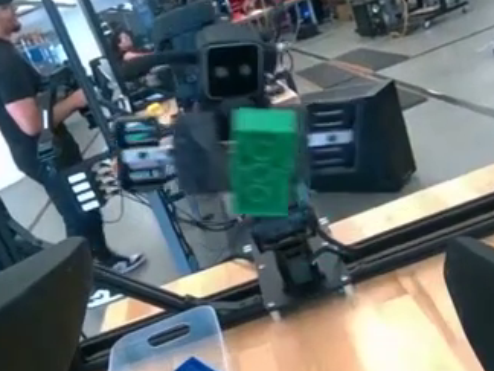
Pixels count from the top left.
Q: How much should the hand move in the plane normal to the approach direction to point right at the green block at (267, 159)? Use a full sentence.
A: Aligning the claw with the green block at (267, 159) in the gripper's frame takes 1.3cm right and 3.3cm down.
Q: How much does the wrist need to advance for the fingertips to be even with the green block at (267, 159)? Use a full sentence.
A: The gripper's remaining advance to be level with the green block at (267, 159) is 17.2cm.
